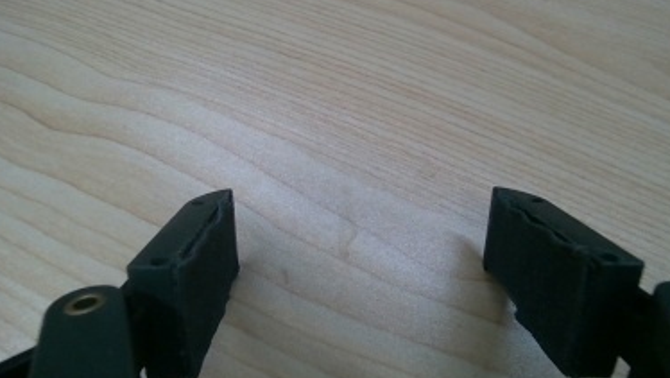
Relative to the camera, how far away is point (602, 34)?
0.153m

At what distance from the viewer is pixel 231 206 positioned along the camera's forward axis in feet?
0.286

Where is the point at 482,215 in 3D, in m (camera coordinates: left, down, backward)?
(-0.043, 0.008, -0.114)

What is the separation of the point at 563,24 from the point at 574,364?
14.0 cm

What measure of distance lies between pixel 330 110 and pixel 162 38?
76mm

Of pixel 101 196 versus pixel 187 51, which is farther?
pixel 187 51

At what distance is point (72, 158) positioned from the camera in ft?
0.406

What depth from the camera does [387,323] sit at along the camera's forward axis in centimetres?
9.9

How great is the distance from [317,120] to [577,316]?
92 mm

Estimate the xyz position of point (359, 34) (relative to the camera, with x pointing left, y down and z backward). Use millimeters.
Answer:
(-9, -60, -152)

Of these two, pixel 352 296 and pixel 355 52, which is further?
pixel 355 52

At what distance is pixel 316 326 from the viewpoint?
0.325 feet

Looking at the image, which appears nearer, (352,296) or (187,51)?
(352,296)

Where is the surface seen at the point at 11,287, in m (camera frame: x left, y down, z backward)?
(0.088, 0.027, -0.104)

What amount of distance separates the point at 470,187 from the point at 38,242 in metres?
0.128

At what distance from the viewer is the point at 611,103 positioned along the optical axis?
136 millimetres

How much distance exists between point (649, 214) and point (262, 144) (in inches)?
4.65

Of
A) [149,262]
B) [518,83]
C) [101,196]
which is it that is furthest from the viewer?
[518,83]

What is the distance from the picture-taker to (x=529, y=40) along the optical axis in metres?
0.151

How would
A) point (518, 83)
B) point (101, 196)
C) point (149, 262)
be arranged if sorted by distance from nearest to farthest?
point (149, 262) < point (101, 196) < point (518, 83)

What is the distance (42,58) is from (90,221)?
79 millimetres

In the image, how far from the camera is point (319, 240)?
0.362 feet

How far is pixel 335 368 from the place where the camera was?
0.310ft
